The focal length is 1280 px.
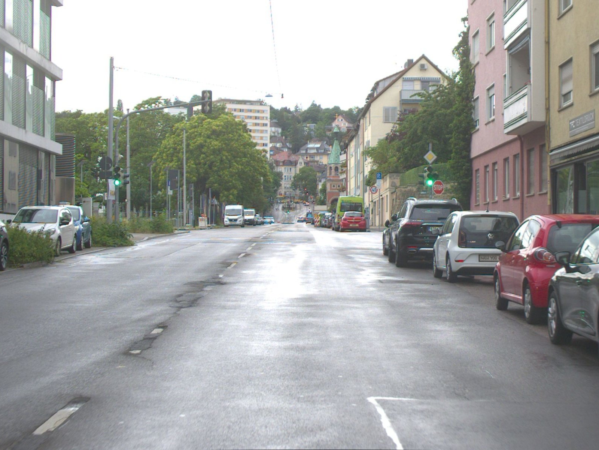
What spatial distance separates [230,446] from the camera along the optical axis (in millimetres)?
8235

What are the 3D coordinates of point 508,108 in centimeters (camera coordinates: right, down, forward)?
(798, -438, 4873)

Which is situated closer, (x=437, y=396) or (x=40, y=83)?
(x=437, y=396)

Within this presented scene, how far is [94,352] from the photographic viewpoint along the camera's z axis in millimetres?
13580

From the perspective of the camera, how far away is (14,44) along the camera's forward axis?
50960 mm

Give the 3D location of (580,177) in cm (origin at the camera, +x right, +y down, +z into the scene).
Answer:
(826, -139, 3762)

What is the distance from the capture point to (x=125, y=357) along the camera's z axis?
1312cm

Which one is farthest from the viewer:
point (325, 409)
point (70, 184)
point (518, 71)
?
point (70, 184)

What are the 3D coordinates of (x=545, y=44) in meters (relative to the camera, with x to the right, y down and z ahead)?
(7.43, -5.42, 38.65)

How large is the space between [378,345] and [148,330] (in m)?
3.04

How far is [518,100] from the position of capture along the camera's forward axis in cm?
4731

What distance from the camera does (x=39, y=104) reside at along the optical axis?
55868 mm

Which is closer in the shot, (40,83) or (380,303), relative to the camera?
(380,303)

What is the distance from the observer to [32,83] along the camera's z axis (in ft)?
179

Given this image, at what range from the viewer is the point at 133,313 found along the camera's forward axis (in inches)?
724

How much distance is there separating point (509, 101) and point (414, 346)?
3516cm

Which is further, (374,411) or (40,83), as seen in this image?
(40,83)

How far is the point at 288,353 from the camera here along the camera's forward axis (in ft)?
44.1

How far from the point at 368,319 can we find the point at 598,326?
481 centimetres

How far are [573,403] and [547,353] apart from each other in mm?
3781

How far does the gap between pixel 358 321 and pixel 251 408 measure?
737 centimetres

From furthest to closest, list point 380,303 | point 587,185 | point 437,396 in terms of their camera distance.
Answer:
point 587,185 > point 380,303 > point 437,396

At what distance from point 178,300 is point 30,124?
35819 millimetres
